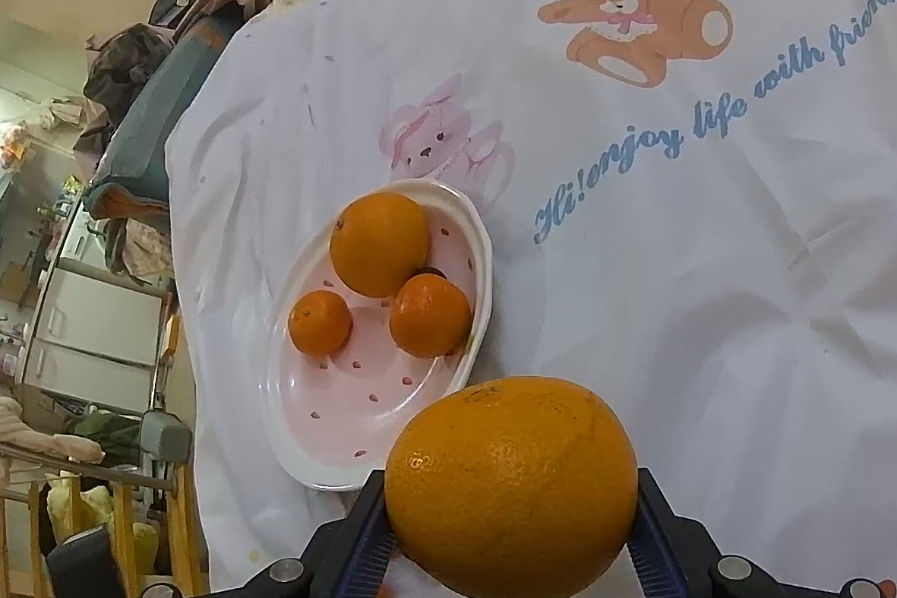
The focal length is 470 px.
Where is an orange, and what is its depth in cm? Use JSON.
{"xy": [513, 479], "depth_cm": 9.5}
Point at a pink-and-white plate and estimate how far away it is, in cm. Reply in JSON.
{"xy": [336, 415], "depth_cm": 28.6}
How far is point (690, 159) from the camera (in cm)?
19.1
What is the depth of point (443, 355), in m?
0.253
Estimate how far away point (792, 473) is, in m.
0.140
